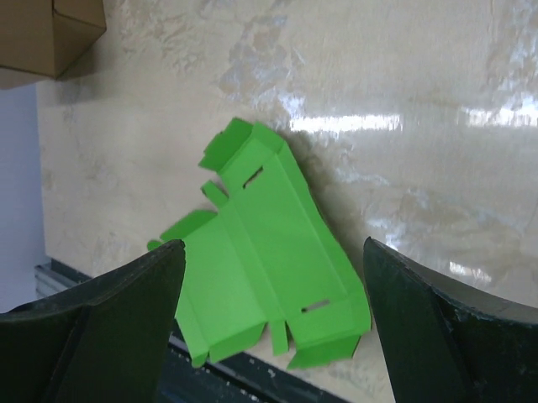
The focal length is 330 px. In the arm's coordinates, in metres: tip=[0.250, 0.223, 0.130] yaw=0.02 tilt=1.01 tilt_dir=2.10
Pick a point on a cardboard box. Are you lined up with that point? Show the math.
Cardboard box: at (45, 34)
Where the gripper would land if it went straight down: (372, 225)
Offset right in the image ≈ -0.362 m
Offset up in the image ≈ 0.210 m
Image right, in the arm's axes = (cos(yaw), sin(yaw)) = (cos(0.02), sin(0.02)) = (1.000, 0.020)
Image up, in the arm's axes = (-sin(yaw), cos(yaw)) = (-0.020, 1.000)
Move = offset right × image right + offset up × image up = -0.362 × (1.000, 0.020) + 0.210 × (-0.020, 1.000) = (-0.366, 0.203) m
New position = tip + move = (0.250, 0.223) + (-0.366, 0.203) = (-0.116, 0.426) m
Distance to move = √((-0.366)² + 0.203²) = 0.419 m
Lined up (within 0.02 m)? 0.419 ≥ 0.02, so no
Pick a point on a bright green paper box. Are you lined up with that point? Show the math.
Bright green paper box: at (267, 264)
Where the gripper would land if it went straight down: (372, 225)
Offset right in the image ≈ -0.098 m
Offset up in the image ≈ -0.042 m
Image right, in the arm's axes = (cos(yaw), sin(yaw)) = (cos(0.02), sin(0.02)) = (1.000, 0.020)
Image up, in the arm's axes = (-sin(yaw), cos(yaw)) = (-0.020, 1.000)
Move = offset right × image right + offset up × image up = -0.098 × (1.000, 0.020) + (-0.042) × (-0.020, 1.000) = (-0.097, -0.044) m
New position = tip + move = (0.250, 0.223) + (-0.097, -0.044) = (0.153, 0.179) m
Distance to move = √((-0.097)² + (-0.044)²) = 0.107 m
Lined up (within 0.02 m)? 0.107 ≥ 0.02, so no
